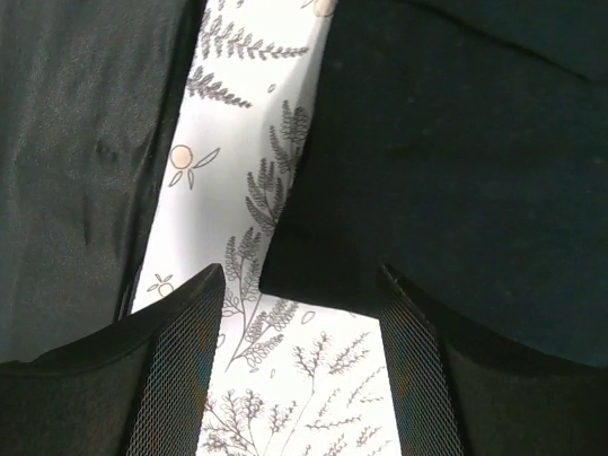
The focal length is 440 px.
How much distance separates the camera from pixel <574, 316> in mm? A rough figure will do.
200 mm
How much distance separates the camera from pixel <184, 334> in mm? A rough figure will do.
103 mm
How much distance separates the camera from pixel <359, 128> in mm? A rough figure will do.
162 mm
